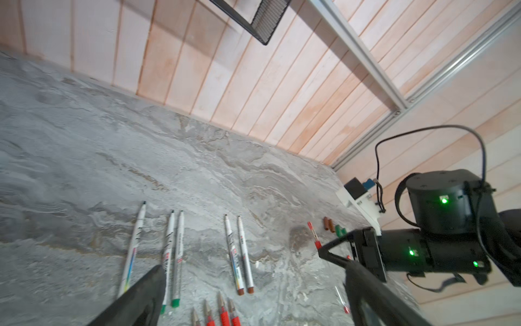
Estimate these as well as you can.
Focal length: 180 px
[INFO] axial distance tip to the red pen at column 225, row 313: 7.8 cm
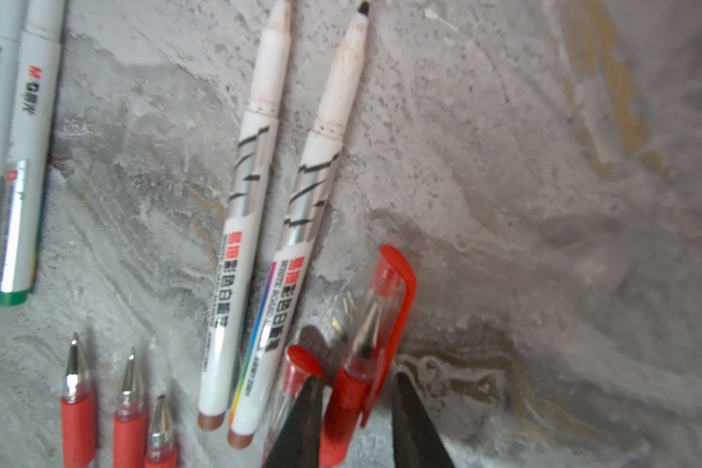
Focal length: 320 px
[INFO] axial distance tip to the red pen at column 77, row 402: 1.6 cm
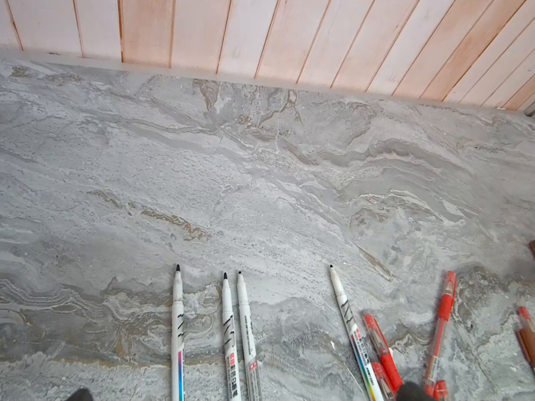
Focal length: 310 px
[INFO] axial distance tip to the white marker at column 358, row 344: 14.6 cm
